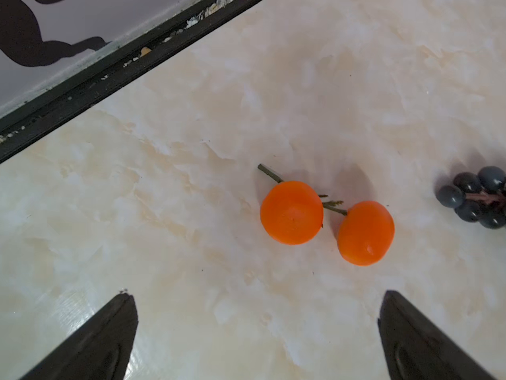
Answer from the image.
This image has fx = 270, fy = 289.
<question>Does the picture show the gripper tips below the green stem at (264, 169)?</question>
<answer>Yep</answer>
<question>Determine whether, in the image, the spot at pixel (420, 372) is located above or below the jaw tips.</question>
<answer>Below</answer>
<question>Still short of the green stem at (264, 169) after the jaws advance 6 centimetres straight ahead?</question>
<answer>Yep</answer>
